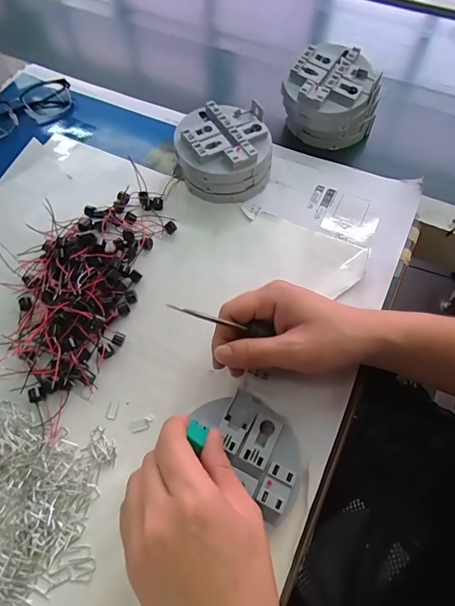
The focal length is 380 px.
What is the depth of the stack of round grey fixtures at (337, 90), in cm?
45.0
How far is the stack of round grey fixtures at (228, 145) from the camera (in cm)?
42.3
